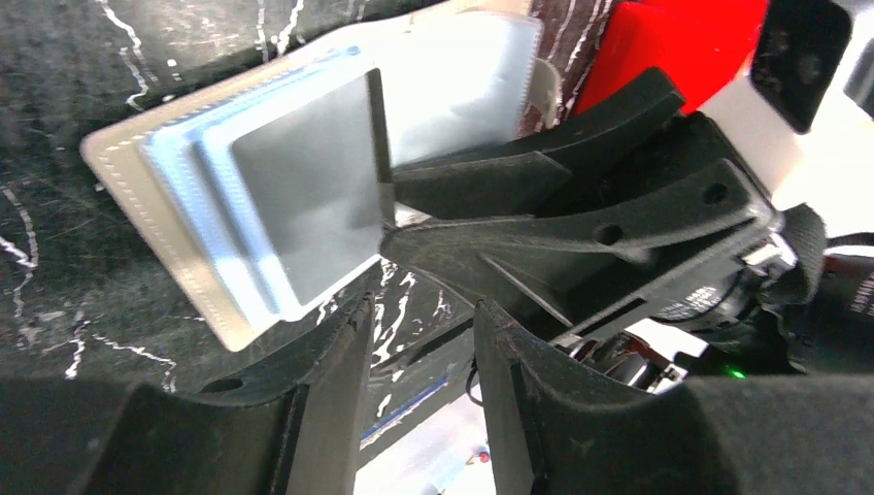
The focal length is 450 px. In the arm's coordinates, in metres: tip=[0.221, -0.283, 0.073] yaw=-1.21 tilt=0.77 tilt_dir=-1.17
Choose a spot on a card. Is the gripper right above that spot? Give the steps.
Card: at (304, 191)
Where the gripper would land: (331, 226)
Error right in the image ≈ -0.007 m
Error up in the image ≈ 0.022 m
Image right, in the arm's axes = (cos(yaw), sin(yaw)) = (cos(-1.21), sin(-1.21)) = (0.353, -0.936)
Image up, in the arm's axes = (-sin(yaw), cos(yaw)) = (0.936, 0.353)
Move = error right × image right + error up × image up = -0.007 × (0.353, -0.936) + 0.022 × (0.936, 0.353) = (0.018, 0.014) m
New position = tip + move = (0.221, -0.283) + (0.018, 0.014) = (0.239, -0.269) m
Distance to move = √(0.018² + 0.014²) = 0.023 m
Lined up (within 0.02 m)? 0.023 ≥ 0.02, so no
